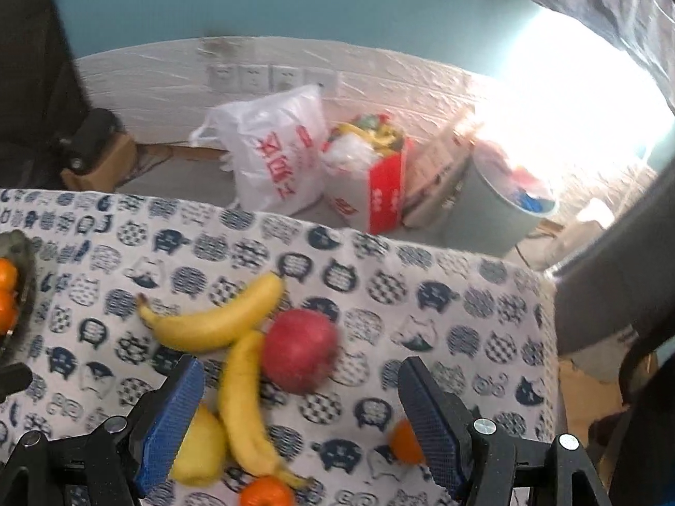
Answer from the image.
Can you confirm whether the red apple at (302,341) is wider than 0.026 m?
Yes.
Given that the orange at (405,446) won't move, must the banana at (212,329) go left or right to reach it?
Right.
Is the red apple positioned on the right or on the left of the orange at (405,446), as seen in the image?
Left.
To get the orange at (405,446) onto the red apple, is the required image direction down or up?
Up.
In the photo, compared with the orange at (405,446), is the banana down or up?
Up.
